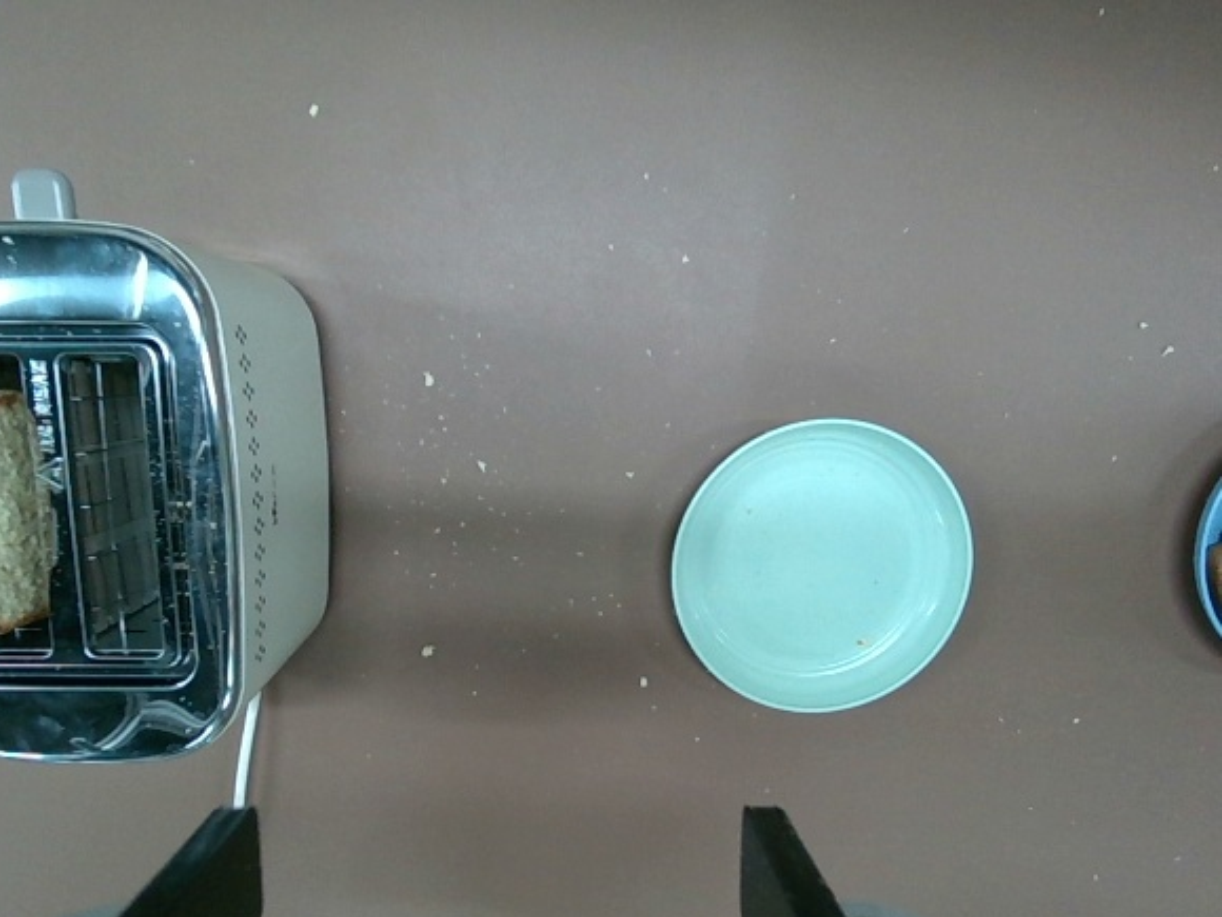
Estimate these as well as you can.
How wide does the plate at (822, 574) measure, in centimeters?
Approx. 19.8 cm.

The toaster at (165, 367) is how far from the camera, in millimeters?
Approx. 351 mm.

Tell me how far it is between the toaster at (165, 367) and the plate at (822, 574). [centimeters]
Approx. 41.5 cm.

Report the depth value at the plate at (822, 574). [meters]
Approx. 0.550 m.

